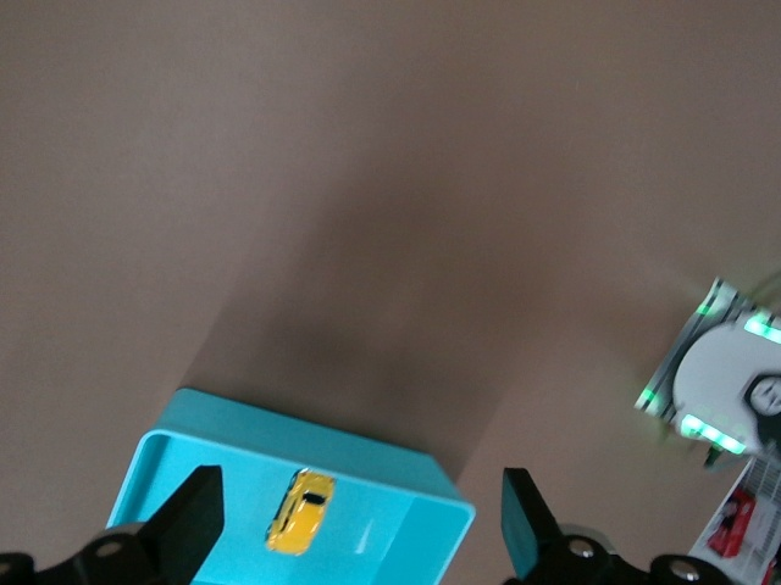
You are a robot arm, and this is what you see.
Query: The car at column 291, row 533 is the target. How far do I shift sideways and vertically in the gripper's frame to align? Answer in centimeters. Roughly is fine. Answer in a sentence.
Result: The alignment correction needed for the car at column 291, row 533 in the gripper's frame is 10 centimeters left and 22 centimeters down.
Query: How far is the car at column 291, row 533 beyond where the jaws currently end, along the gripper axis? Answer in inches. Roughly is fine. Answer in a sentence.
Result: The approach-axis offset between the TCP and the car at column 291, row 533 is 13 inches.
